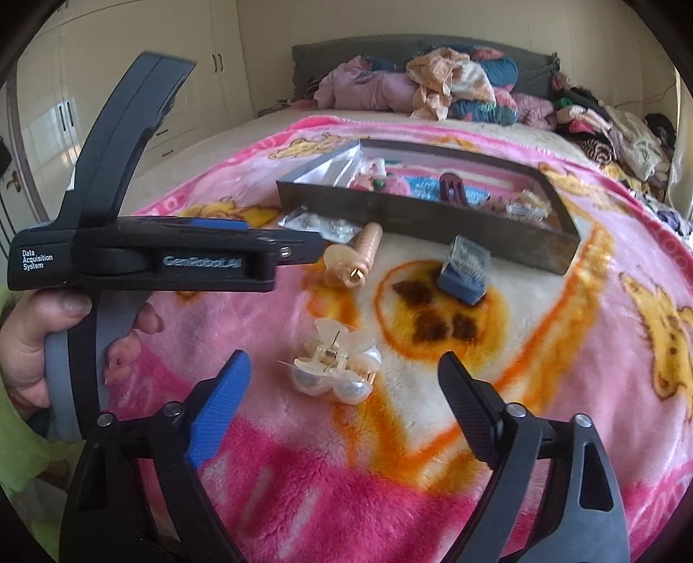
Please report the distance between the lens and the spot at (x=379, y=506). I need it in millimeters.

90

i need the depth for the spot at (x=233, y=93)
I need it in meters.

2.09

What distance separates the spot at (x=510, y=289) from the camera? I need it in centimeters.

17

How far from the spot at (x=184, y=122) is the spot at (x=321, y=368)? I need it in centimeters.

264

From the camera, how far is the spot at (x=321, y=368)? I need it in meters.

0.12

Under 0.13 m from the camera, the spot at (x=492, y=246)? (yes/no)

no

